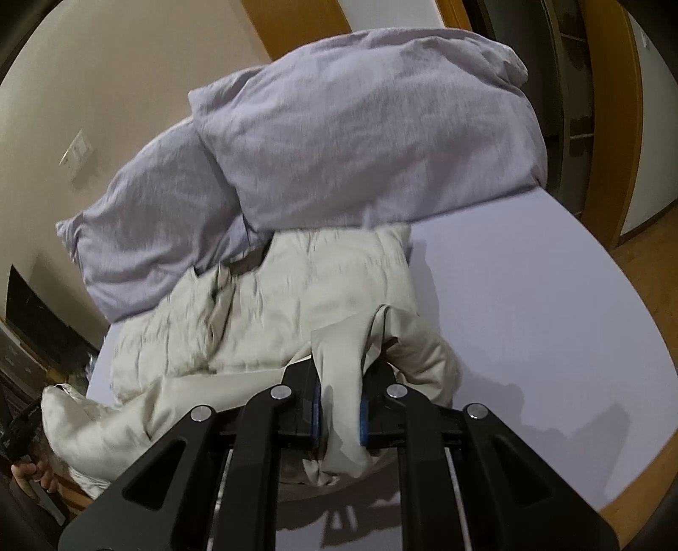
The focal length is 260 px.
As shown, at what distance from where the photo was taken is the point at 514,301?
0.816ft

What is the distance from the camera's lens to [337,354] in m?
0.096

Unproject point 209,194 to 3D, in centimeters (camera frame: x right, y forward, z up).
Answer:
(-25.3, 45.4, 15.7)

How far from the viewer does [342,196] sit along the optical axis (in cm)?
39.4

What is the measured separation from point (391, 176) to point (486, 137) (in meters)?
0.173

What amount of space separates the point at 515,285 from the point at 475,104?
0.923 ft

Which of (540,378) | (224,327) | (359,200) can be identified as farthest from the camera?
(359,200)

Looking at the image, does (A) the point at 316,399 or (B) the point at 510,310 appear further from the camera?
(B) the point at 510,310

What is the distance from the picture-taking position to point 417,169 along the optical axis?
1.150ft

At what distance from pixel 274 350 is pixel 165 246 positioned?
39.8cm

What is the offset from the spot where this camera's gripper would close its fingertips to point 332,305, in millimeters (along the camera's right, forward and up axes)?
(-6, 125, 6)

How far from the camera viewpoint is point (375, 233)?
327 millimetres

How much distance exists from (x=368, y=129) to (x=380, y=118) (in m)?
0.026

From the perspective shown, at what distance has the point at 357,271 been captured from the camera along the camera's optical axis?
280 mm

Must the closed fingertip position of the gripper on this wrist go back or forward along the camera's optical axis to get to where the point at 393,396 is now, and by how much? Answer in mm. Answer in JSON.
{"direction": "back", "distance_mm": 53}

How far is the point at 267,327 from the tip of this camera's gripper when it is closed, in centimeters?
18.3

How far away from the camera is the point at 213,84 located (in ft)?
1.133

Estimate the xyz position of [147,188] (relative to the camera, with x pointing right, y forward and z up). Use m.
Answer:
(-0.379, 0.396, 0.170)

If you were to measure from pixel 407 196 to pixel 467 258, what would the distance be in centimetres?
13.4

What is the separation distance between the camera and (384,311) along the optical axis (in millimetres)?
110

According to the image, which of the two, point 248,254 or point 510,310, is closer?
point 510,310

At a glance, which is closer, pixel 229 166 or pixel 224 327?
pixel 224 327

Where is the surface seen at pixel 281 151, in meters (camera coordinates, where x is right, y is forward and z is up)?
(-0.085, 0.354, 0.183)

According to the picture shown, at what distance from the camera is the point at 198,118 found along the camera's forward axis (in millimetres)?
359

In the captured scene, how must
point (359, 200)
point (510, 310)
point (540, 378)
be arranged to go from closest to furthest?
point (540, 378) → point (510, 310) → point (359, 200)

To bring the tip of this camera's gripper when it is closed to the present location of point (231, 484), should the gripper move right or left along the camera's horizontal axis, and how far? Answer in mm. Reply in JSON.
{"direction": "left", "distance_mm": 25}

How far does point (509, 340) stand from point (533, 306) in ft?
0.178
